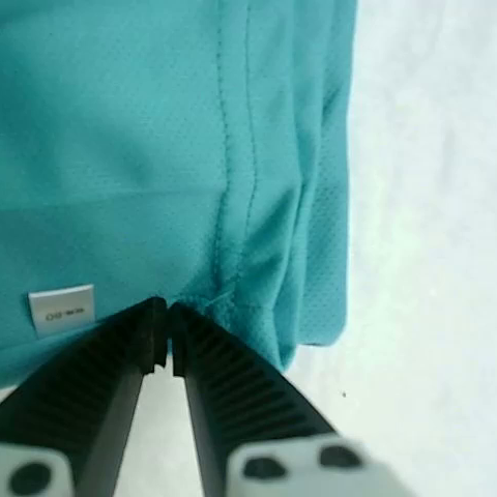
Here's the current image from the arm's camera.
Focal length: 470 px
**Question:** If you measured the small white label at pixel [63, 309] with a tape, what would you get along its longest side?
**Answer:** 1.6 cm

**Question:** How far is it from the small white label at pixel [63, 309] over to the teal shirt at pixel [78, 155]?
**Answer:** 4.1 cm

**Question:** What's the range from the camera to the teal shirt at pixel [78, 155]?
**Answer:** 11.1 cm

